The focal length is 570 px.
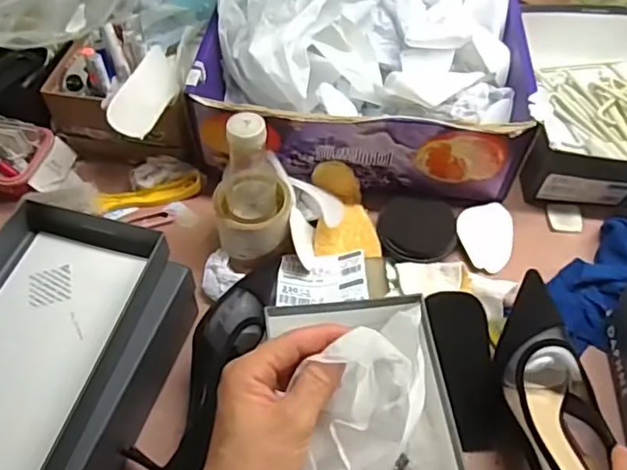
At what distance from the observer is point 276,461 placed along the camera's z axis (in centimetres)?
32.0

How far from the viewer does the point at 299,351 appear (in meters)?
0.36

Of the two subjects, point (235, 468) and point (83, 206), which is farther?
point (83, 206)

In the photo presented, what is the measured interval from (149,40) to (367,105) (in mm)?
362

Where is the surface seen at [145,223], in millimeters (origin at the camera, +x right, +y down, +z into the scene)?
(-218, -17, 722)

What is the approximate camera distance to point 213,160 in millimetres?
727

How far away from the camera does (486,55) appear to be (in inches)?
28.11

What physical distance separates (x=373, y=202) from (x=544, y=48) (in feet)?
1.57

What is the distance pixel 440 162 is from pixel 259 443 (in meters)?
0.46

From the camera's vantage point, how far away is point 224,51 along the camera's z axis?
714 millimetres

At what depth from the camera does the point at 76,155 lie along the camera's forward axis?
0.77 metres

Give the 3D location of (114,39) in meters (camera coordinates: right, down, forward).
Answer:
(-0.257, -0.253, 0.695)

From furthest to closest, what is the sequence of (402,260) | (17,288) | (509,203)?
(509,203), (402,260), (17,288)

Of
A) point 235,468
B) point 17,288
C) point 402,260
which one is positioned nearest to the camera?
point 235,468

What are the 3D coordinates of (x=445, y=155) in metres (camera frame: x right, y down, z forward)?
(0.156, -0.097, 0.680)

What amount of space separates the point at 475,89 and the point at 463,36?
0.225 ft

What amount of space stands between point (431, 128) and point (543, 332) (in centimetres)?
23.6

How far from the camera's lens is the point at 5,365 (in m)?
0.51

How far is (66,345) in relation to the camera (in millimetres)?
520

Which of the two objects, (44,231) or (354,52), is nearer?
(44,231)

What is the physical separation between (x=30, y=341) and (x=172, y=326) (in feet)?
0.44

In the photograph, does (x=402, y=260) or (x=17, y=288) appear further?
(x=402, y=260)

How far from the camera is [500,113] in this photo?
69.2 centimetres
